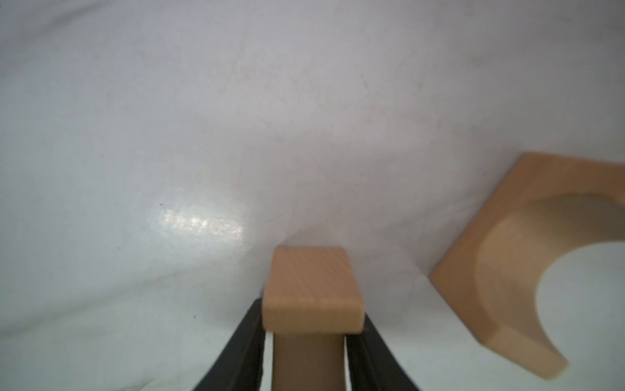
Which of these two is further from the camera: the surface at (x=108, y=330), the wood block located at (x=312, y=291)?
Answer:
The surface at (x=108, y=330)
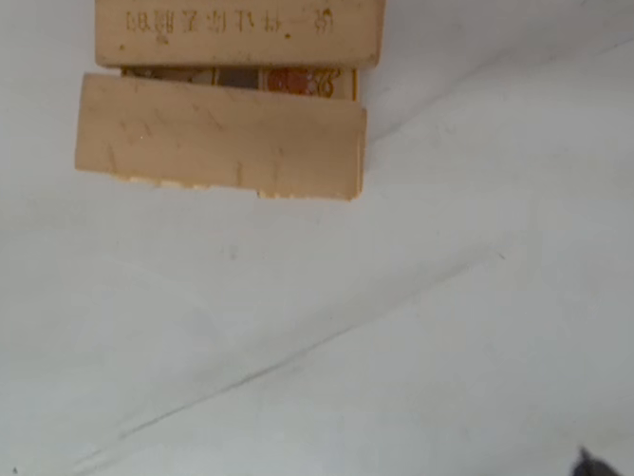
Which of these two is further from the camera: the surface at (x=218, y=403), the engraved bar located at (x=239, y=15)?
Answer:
The surface at (x=218, y=403)
